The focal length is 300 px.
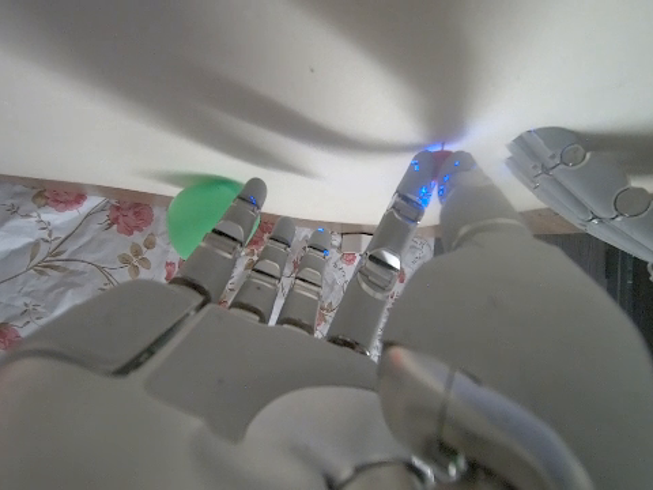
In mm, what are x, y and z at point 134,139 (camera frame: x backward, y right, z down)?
(-183, -116, -58)

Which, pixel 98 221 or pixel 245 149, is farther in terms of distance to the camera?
pixel 98 221

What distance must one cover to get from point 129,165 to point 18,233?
0.311 m

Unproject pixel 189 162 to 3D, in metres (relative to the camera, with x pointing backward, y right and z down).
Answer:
(-0.219, -0.099, -0.055)

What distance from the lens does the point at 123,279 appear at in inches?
18.05

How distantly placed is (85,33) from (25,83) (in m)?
0.058

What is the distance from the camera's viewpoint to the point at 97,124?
0.164 m

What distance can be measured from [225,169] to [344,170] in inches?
3.58

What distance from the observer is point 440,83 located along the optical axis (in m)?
0.118

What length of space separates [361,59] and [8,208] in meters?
0.512

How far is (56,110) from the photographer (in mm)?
149

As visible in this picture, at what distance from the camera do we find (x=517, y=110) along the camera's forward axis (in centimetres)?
13.5

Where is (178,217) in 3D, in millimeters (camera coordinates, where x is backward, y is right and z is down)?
(-244, -120, -20)

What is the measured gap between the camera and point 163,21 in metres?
0.092

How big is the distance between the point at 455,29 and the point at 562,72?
48 mm

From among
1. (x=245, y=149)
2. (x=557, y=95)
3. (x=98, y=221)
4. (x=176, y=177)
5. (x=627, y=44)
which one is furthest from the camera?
(x=98, y=221)

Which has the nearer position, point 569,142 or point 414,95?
point 414,95

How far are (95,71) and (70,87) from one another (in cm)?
2.4

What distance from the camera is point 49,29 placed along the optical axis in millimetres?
96

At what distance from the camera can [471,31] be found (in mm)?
93

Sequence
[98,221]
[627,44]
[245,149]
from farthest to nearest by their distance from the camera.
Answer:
[98,221] → [245,149] → [627,44]

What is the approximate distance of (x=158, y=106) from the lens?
142mm
